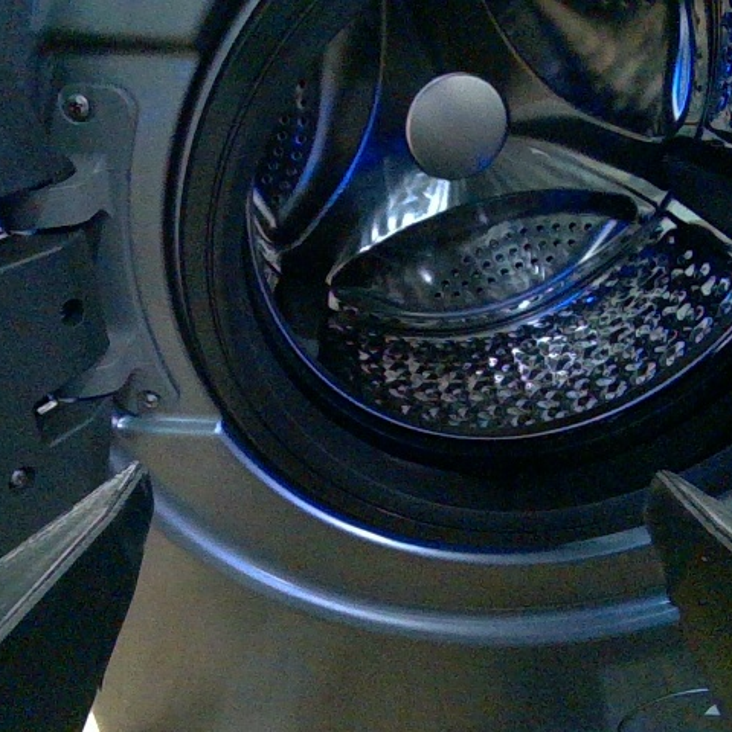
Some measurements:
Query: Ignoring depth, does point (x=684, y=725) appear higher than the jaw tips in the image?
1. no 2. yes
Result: 1.
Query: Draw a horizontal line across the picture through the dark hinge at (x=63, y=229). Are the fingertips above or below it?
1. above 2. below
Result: 2.
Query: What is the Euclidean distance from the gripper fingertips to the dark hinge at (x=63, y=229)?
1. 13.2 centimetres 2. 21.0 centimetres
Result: 2.
